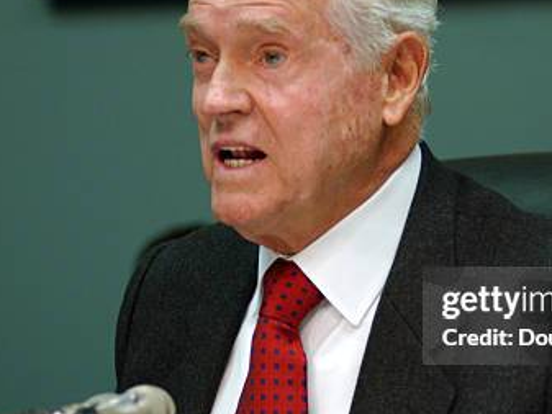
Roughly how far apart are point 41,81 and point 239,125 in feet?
10.0

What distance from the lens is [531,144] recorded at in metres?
7.28

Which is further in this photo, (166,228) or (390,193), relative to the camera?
(166,228)

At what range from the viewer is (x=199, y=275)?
5342 millimetres

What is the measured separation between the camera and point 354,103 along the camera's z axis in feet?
16.6

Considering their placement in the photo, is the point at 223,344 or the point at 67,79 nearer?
the point at 223,344

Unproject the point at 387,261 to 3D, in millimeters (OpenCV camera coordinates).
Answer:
(149, 72, 4979)

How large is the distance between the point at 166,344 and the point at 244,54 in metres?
0.49

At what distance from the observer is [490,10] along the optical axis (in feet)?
23.9

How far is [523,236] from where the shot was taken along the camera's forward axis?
4863 mm

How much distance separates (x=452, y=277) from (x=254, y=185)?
11.3 inches

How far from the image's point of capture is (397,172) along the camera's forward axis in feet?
16.9

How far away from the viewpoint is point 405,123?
5.21 m

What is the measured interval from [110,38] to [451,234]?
297 cm

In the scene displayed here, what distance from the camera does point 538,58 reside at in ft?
23.9

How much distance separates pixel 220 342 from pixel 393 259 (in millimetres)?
281

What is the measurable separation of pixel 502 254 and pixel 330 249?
0.87ft

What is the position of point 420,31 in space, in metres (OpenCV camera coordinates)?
(0.20, -0.24, 5.12)

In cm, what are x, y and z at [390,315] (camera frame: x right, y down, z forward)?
(15, 14, 481)

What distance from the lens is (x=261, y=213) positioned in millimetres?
4860
